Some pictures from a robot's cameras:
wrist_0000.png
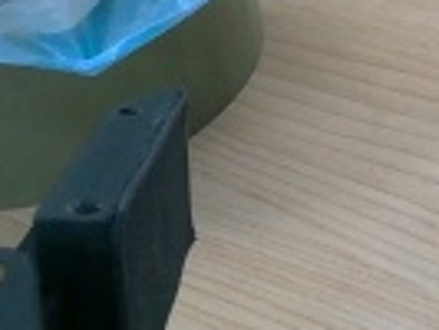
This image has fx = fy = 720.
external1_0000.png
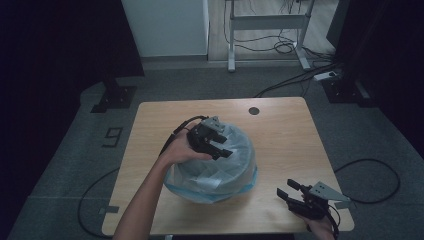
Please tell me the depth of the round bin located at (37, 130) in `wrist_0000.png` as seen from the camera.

Approx. 9.3 inches

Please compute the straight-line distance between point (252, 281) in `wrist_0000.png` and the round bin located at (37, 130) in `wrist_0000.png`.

Approx. 3.4 inches

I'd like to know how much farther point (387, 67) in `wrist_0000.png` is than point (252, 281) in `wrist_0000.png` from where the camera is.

Approx. 2.3 inches

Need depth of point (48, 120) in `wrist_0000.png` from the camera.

Approx. 9.3 inches

